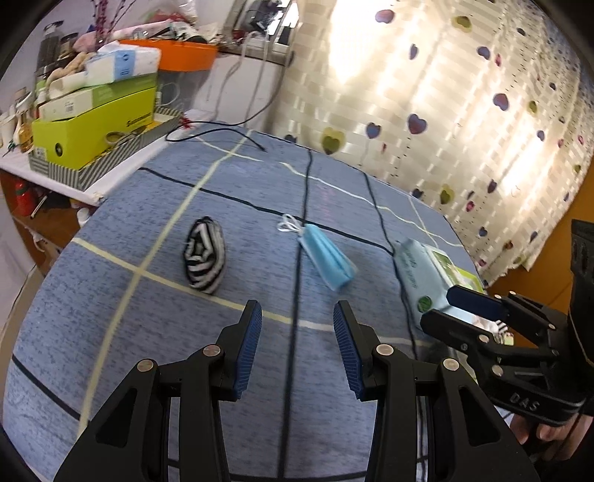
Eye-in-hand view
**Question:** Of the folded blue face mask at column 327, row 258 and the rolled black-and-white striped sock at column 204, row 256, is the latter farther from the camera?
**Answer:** no

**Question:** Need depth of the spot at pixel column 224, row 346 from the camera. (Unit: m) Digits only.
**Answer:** 0.08

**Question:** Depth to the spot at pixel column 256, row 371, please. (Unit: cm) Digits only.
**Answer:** 17

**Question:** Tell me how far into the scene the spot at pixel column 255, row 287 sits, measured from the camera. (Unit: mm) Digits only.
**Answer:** 231

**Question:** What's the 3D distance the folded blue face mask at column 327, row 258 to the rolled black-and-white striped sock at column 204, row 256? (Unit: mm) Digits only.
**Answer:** 134

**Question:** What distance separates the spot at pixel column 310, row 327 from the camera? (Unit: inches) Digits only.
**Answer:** 9

